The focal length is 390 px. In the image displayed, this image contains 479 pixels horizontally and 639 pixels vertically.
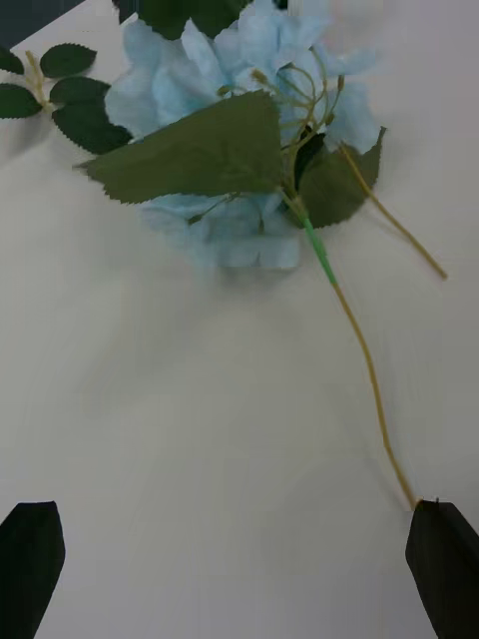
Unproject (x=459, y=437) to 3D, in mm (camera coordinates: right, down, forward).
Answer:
(136, 73, 238)

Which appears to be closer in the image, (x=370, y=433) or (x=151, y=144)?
(x=151, y=144)

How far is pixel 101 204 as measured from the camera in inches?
11.16

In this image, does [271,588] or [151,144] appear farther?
[271,588]

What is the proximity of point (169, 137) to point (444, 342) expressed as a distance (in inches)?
8.10

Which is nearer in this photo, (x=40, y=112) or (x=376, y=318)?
(x=376, y=318)

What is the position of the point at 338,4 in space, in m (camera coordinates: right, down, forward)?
(0.083, -0.259, 0.318)

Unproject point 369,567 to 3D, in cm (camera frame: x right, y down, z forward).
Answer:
(7.6, 14.3, 22.4)

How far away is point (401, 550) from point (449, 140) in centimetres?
28.0

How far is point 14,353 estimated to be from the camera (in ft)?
0.855

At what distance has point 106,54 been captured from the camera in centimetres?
31.4

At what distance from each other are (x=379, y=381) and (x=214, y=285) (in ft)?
0.409

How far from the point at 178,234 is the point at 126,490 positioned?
0.160 m

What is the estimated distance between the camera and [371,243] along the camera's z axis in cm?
26.9

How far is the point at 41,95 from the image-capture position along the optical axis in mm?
303

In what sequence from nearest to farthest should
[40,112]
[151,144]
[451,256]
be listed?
[151,144], [451,256], [40,112]

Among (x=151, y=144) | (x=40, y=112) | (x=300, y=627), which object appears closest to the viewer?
(x=151, y=144)

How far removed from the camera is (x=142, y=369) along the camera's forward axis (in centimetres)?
25.5

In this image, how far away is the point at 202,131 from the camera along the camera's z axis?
17.7 cm

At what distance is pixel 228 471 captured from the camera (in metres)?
0.239

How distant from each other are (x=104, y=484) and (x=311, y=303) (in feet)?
0.573

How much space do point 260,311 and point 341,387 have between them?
7.2 centimetres

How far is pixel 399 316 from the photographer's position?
0.257 m
